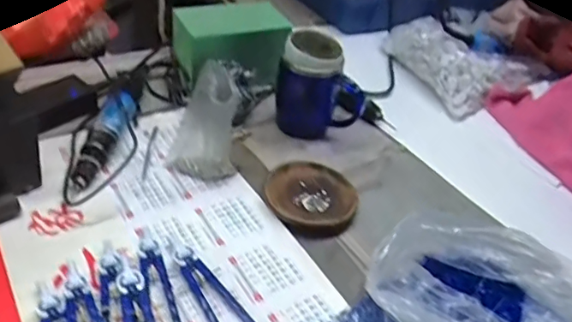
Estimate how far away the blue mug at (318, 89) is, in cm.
70.7
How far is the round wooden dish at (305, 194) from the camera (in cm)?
61.9
